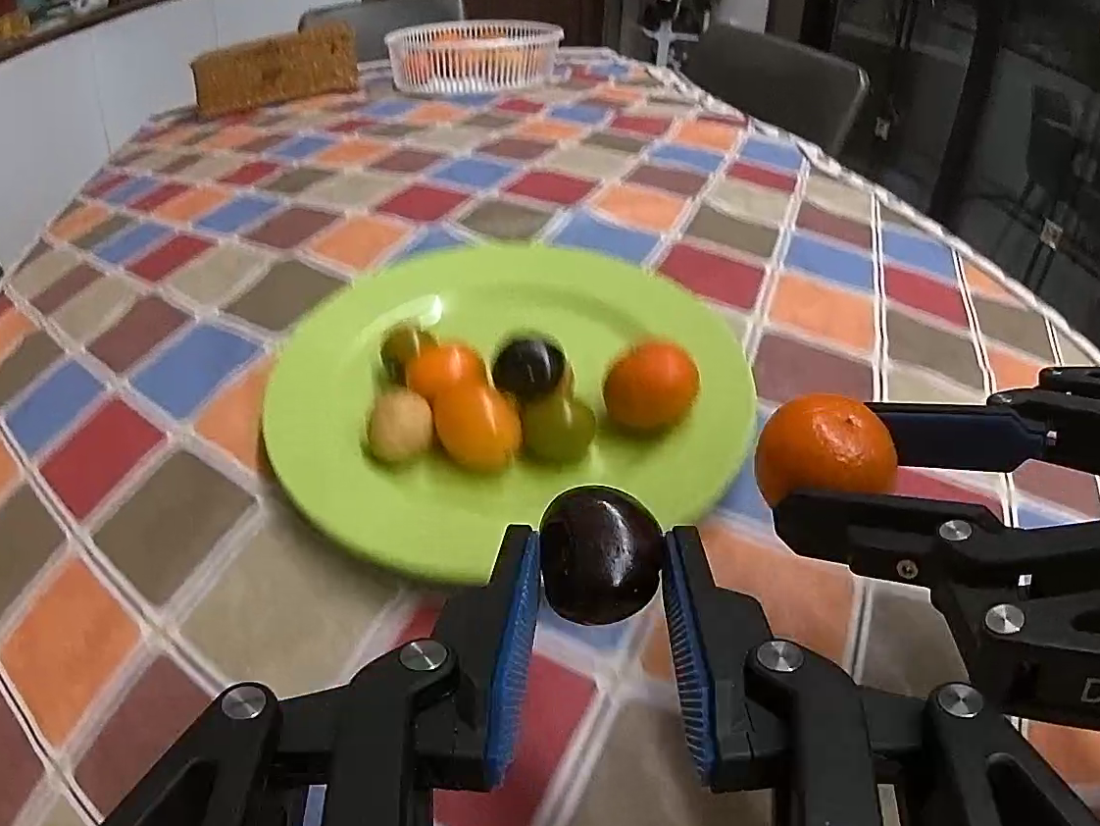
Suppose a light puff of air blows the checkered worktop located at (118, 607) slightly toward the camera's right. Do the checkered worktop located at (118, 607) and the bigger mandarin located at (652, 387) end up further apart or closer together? closer together
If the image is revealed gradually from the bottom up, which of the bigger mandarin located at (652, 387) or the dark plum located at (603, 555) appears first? the dark plum
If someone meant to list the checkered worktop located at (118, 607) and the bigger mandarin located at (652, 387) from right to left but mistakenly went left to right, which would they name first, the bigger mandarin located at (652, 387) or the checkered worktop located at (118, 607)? the checkered worktop
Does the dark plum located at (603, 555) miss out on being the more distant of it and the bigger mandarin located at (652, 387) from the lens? yes
